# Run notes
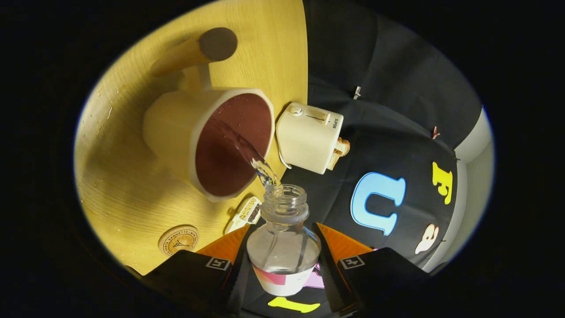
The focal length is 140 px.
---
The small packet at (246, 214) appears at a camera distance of 0.344 m.
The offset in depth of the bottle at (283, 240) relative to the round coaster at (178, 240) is -0.058 m.
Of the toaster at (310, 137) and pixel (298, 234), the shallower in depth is pixel (298, 234).
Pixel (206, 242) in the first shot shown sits 0.225 m from the camera.
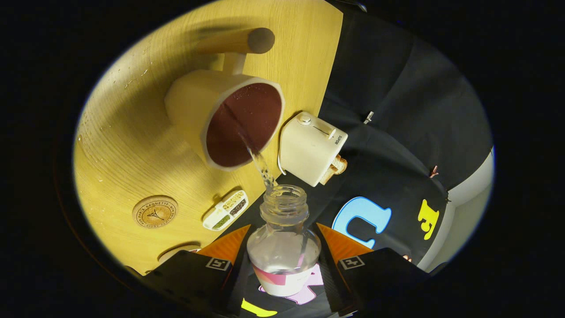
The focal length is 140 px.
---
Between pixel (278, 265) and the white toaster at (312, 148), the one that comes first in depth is pixel (278, 265).
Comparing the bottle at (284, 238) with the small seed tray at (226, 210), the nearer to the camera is the bottle.
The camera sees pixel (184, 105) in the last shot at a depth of 0.069 m.
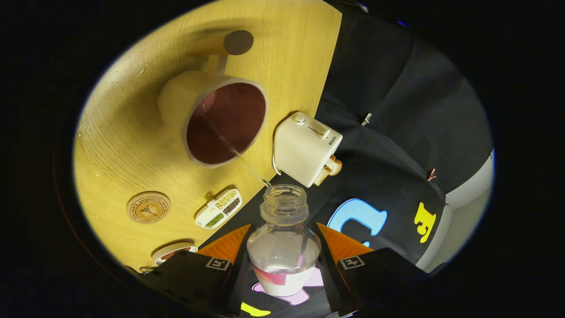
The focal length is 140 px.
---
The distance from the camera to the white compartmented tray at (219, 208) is 0.344 m.
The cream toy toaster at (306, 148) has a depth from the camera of 0.351 m.
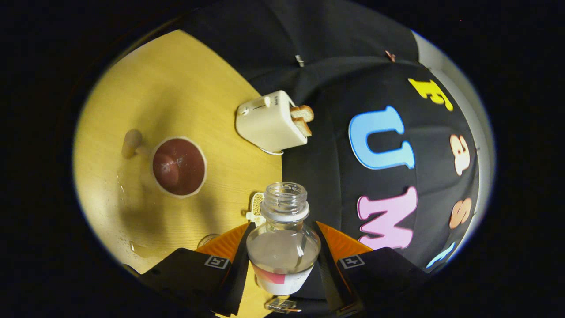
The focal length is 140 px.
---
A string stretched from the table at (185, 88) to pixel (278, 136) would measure 0.309 m.
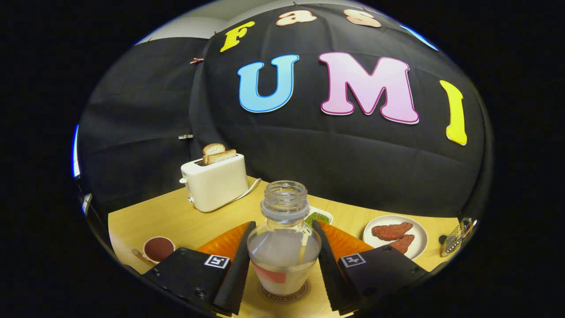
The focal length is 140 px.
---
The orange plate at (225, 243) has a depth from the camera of 0.094 m.
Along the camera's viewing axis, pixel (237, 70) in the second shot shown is 0.066 m out.
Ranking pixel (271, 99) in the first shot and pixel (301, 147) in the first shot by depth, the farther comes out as pixel (301, 147) in the first shot.
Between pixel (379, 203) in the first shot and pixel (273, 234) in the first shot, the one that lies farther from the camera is pixel (379, 203) in the first shot.
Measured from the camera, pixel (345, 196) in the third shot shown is 0.621 m away.
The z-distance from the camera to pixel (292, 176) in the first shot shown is 0.636 m.
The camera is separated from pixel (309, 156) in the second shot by 0.374 m.
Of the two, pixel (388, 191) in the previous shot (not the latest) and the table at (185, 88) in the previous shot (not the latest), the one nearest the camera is the table at (185, 88) in the previous shot (not the latest).
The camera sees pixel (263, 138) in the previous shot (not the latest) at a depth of 0.437 m.
